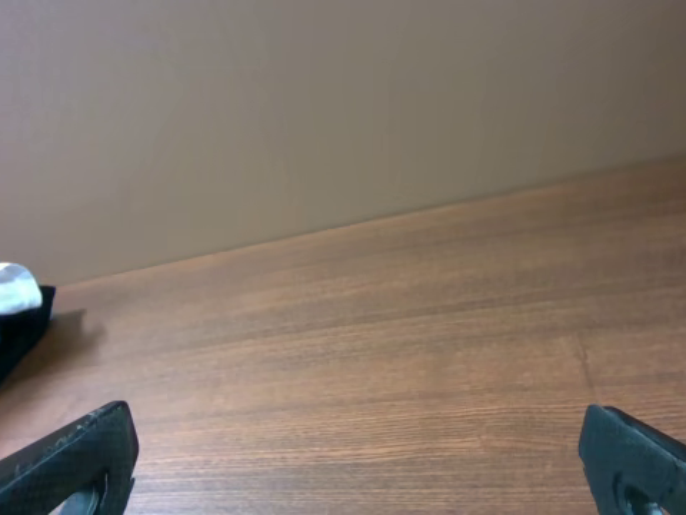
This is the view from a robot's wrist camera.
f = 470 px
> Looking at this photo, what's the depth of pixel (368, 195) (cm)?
approx. 62.7 centimeters
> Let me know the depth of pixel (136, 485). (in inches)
approx. 14.0 inches
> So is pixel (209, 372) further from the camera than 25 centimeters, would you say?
yep
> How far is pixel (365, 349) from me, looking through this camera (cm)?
approx. 40.9 centimeters
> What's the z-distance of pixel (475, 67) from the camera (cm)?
approx. 51.8 centimeters
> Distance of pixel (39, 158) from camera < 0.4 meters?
nope
